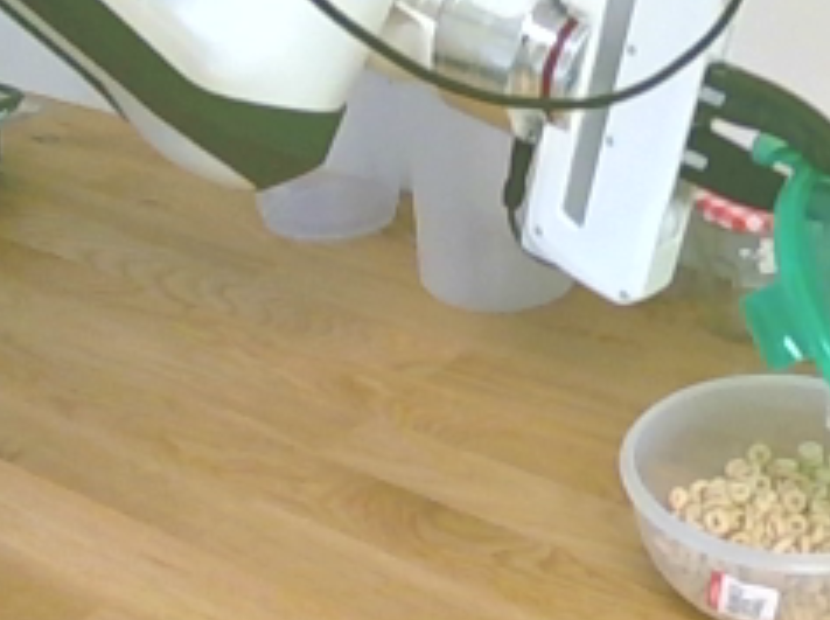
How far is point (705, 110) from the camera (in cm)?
62.1
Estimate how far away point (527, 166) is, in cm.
69.4
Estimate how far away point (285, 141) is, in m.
0.59
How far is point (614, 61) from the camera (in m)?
0.63
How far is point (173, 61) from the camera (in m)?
0.54
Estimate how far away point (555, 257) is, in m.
0.69
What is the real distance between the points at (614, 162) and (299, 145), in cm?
14.7
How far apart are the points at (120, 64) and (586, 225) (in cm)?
23.8
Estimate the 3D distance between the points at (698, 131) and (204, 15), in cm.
22.3
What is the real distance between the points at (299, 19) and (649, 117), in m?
0.16
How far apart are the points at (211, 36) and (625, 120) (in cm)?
18.8
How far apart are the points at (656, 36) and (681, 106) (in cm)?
3.3
